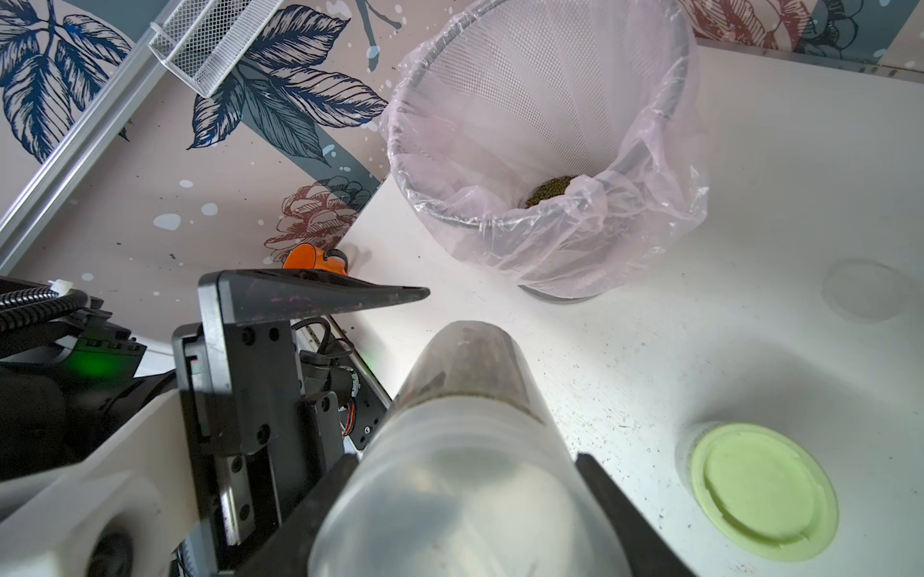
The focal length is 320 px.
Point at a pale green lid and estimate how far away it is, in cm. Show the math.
Pixel: (762, 485)
Opposite edges: (729, 538), (799, 446)
Size in the image = sqrt((799 - 729)^2 + (538 - 446)^2) = 116 px
Actual size ≈ 7.7 cm
Distance from the camera = focal length * actual size / size in the image = 320 * 7.7 / 116 = 21.2 cm
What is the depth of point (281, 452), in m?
0.148
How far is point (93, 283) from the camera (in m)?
0.516
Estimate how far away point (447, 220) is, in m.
0.245
